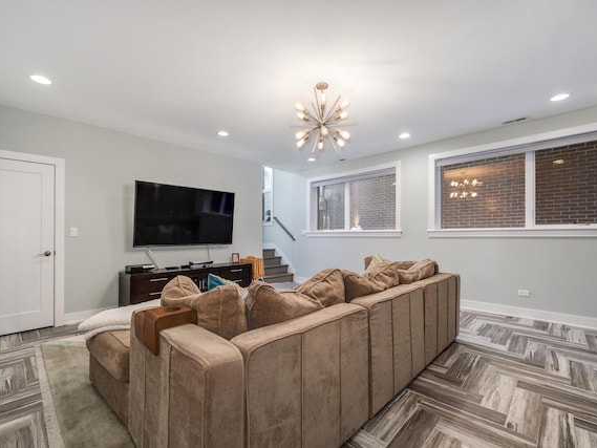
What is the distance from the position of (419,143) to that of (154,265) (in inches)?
183

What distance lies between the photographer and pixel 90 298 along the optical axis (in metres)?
3.74

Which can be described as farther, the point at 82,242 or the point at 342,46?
the point at 82,242

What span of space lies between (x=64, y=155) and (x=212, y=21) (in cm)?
296

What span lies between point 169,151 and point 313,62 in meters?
3.07

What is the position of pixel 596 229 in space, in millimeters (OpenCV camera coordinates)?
(3537, 62, 3452)

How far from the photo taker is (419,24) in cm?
203

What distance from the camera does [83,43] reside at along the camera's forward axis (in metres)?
2.17

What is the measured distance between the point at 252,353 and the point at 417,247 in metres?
4.37

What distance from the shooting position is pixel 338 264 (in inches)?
234

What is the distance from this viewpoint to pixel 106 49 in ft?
7.40

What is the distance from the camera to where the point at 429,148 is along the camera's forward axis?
188 inches

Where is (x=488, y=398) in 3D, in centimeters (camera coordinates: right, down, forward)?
(134, 124, 204)

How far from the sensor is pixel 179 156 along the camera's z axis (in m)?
4.68

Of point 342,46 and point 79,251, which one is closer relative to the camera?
point 342,46

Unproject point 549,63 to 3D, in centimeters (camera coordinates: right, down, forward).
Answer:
(220, -141, 254)

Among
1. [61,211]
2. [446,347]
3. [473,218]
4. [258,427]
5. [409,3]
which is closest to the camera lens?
[258,427]

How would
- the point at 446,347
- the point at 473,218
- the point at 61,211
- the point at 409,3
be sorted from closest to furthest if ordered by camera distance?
the point at 409,3 < the point at 446,347 < the point at 61,211 < the point at 473,218

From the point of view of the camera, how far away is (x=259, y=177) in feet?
19.1

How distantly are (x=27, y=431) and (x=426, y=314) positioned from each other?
111 inches

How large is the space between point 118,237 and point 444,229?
16.5ft

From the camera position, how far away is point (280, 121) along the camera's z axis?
3.71m

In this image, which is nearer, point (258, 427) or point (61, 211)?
point (258, 427)
